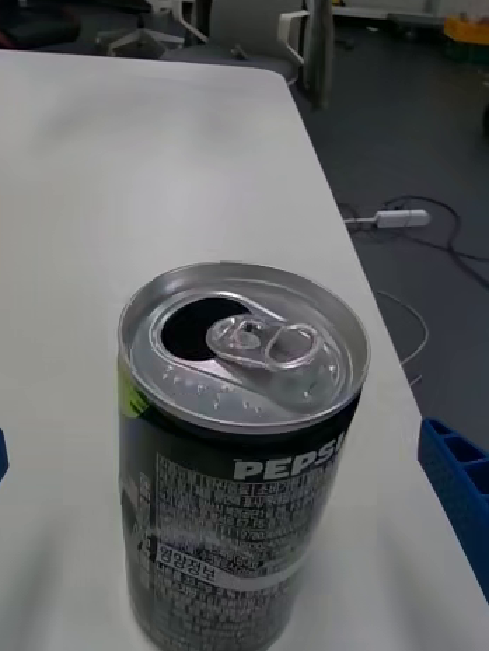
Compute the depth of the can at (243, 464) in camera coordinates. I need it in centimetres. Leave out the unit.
10.4

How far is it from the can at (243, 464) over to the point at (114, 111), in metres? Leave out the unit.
0.501

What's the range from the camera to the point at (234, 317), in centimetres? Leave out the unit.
12.4

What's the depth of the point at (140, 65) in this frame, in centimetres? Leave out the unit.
67.3

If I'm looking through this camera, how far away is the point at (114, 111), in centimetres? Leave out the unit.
52.6

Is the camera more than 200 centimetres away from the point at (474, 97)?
yes

